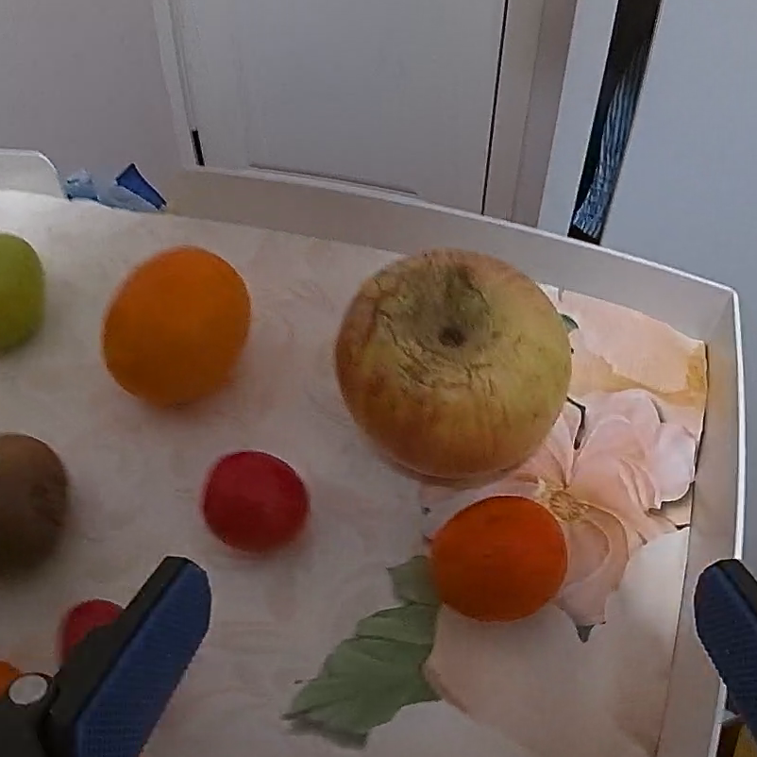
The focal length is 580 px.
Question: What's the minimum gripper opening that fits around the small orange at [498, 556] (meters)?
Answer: My estimate is 0.038 m.

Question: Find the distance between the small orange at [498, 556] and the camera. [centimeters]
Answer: That's 14.9 cm.

